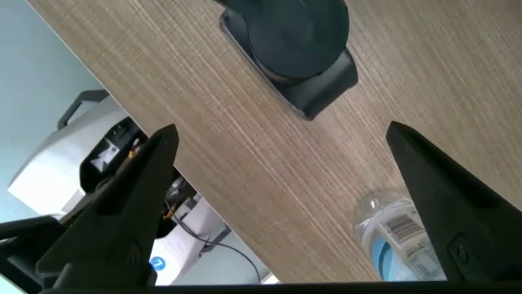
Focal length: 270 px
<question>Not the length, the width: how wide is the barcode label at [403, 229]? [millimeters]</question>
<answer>18</answer>
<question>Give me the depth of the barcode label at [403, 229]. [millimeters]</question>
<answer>172</answer>
